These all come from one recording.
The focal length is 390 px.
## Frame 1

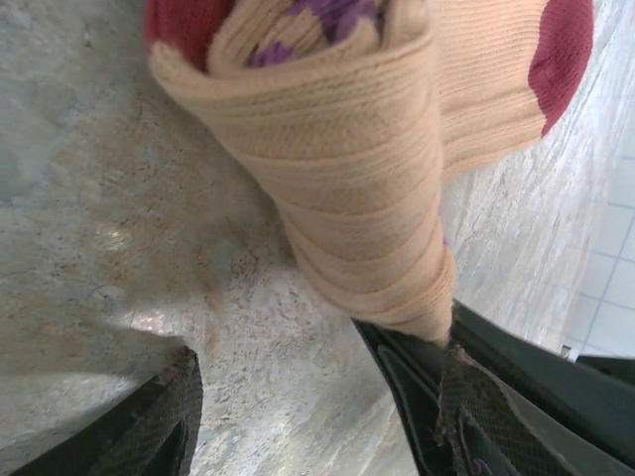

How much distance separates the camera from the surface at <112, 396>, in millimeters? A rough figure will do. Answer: 84 mm
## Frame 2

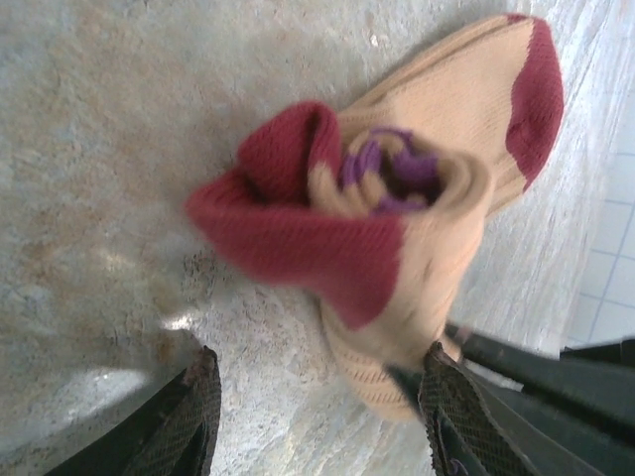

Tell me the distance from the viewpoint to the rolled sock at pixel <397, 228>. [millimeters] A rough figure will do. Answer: 81 mm
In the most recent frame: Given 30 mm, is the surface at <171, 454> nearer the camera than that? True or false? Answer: false
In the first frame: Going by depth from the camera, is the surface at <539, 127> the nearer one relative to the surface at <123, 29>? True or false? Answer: false
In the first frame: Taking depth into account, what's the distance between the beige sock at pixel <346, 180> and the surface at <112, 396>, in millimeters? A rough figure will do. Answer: 69 mm
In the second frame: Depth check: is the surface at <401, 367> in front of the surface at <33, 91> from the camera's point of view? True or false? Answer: false
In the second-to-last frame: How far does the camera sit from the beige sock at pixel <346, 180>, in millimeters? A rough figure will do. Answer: 67 mm
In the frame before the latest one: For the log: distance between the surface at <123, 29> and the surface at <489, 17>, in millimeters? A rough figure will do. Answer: 123 mm
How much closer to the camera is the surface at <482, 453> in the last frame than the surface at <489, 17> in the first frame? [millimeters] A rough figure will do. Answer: 72 mm
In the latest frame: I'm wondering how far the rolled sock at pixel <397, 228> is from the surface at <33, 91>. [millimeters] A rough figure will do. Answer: 68 mm
